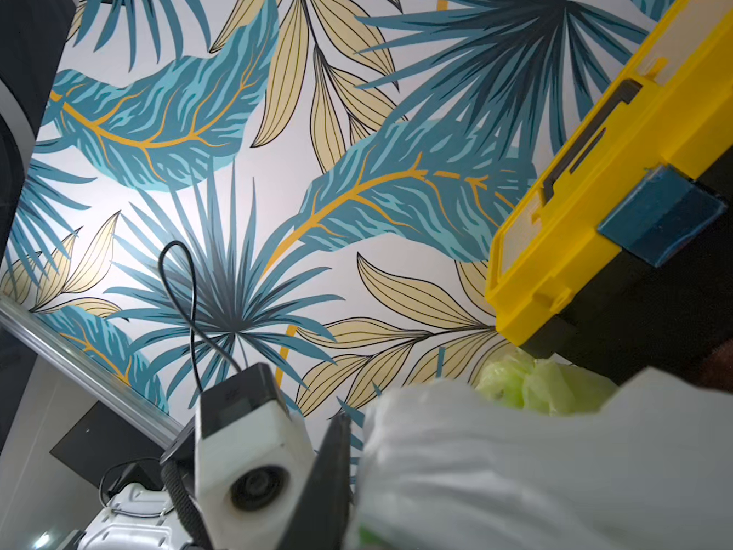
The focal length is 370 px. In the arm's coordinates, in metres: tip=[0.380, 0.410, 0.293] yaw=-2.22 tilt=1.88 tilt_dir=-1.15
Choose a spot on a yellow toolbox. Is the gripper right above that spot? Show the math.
Yellow toolbox: at (727, 174)
Going straight down, the gripper lands at: (377, 435)
Offset right in the picture ≈ 0.226 m
Offset up in the picture ≈ 0.163 m
Picture right, in the arm's axes = (cos(yaw), sin(yaw)) = (cos(-2.22), sin(-2.22)) = (-0.605, -0.797)
Picture up, in the arm's axes = (-sin(yaw), cos(yaw)) = (0.797, -0.605)
Move = offset right × picture right + offset up × picture up = 0.226 × (-0.605, -0.797) + 0.163 × (0.797, -0.605) = (-0.007, -0.279) m
Target = tip + move = (0.380, 0.410) + (-0.007, -0.279) = (0.373, 0.131) m
Distance to move = √((-0.007)² + (-0.279)²) = 0.279 m
Lined up (within 0.02 m)? 0.279 ≥ 0.02, so no
